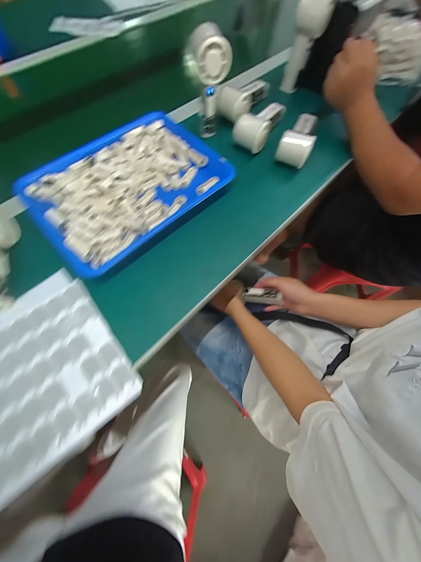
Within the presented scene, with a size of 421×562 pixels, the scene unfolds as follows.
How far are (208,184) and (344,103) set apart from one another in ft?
1.145

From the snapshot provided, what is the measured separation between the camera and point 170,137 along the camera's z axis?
41.3 cm

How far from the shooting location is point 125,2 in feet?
2.278

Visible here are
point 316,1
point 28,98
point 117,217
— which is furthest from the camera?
point 28,98

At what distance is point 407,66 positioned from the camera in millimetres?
572

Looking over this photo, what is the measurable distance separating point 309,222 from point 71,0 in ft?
3.459

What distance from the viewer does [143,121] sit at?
412 mm

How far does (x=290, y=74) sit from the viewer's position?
641 millimetres

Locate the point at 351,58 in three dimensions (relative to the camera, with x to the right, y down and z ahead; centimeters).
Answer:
(28.1, -44.1, 38.8)

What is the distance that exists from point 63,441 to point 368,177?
697 millimetres

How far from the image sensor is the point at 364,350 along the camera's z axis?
29.8cm

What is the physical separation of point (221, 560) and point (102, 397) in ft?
3.816

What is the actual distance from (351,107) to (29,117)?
0.715 m

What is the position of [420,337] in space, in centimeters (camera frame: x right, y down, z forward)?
(26.3, 7.1, 24.5)

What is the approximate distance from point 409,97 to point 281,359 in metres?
0.811

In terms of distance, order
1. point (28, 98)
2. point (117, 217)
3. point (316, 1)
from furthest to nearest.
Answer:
point (28, 98), point (316, 1), point (117, 217)

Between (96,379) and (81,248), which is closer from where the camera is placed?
(96,379)

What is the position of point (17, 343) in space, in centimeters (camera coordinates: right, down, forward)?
(-27.5, 8.9, 27.9)

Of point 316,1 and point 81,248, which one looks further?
point 316,1

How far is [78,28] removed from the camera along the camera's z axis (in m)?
0.616

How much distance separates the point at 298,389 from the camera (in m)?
0.285

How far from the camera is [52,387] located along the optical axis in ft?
0.857

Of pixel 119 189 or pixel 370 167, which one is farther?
pixel 370 167
